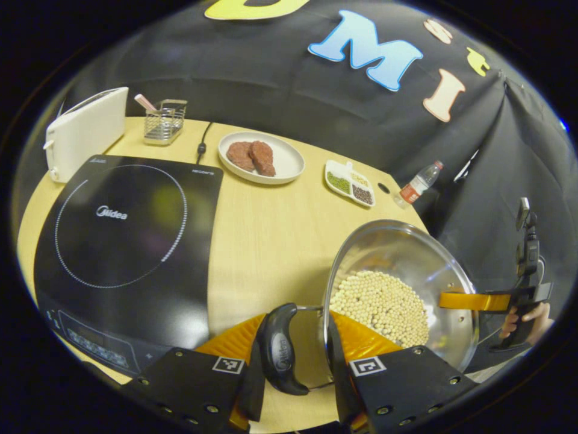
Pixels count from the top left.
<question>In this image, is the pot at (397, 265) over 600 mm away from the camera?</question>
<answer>no</answer>
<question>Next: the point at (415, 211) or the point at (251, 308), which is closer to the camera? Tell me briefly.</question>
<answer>The point at (251, 308) is the nearer one.</answer>
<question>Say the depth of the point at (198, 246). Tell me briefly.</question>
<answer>Roughly 217 mm from the viewpoint.</answer>
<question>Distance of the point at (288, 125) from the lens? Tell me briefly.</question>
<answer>600 mm.</answer>
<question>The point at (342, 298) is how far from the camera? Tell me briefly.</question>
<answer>Depth: 190 mm.</answer>
